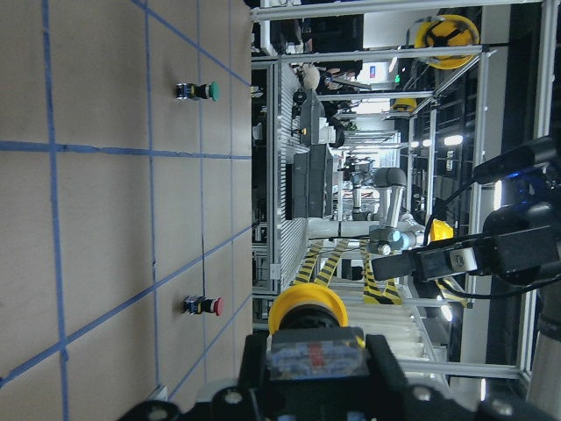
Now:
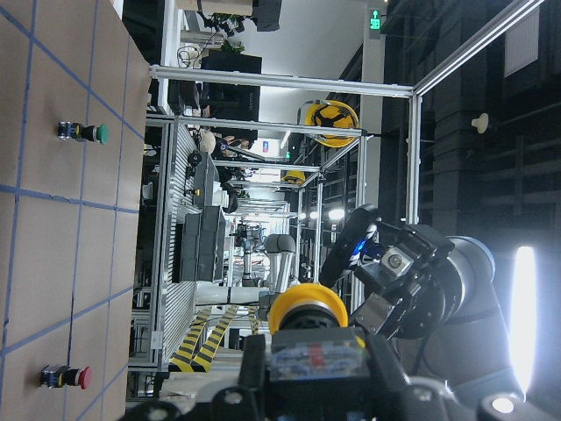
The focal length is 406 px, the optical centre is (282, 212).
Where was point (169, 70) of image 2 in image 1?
[269, 11]
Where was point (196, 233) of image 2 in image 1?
[305, 172]
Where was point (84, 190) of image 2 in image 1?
[203, 144]
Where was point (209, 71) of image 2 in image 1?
[309, 6]
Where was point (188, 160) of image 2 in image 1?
[293, 99]
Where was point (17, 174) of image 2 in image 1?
[148, 137]
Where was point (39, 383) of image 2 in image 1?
[183, 310]
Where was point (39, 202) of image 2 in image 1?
[168, 160]
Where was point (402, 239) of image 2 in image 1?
moved
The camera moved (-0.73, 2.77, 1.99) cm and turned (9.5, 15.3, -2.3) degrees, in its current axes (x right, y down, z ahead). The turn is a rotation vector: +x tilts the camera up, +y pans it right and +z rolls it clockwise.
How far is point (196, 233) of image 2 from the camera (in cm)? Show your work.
In image 1: (305, 172)
Lens distortion: small
Without the rotation = (305, 172) rotated by (-9.5, -15.3, 2.3) degrees = (195, 238)
Shift in y = 238 - 233 = 5 px, too small to triangulate
Depth by eye ≈ 214.6 cm
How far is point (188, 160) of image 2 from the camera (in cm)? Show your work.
In image 1: (293, 99)
Lens distortion: small
Without the rotation = (293, 99) rotated by (-9.5, -15.3, 2.3) degrees = (187, 166)
Shift in y = 166 - 160 = 6 px, too small to triangulate
Depth by eye ≈ 219.2 cm
